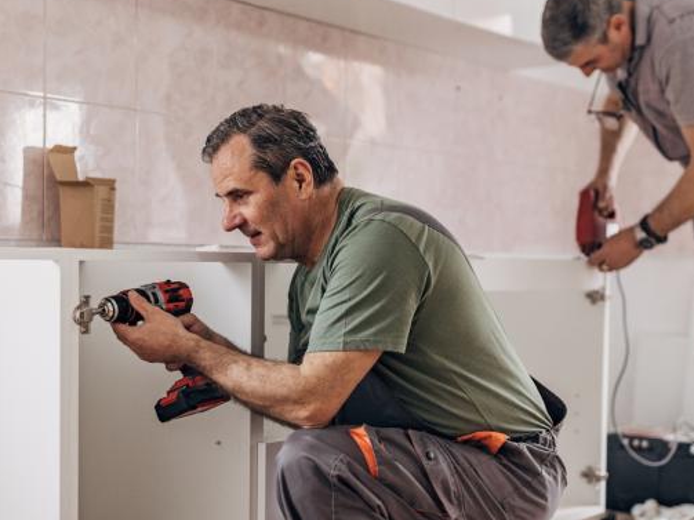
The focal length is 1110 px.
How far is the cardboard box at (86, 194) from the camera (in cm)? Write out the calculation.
Edges: (73, 146), (89, 248)
Real size ≈ 18.9 cm
Size in pixels = √((89 - 73)² + (248 - 146)²) = 103 px
Depth = focal length · real size / size in pixels = 1110 · 18.9 / 103 = 203.7 cm
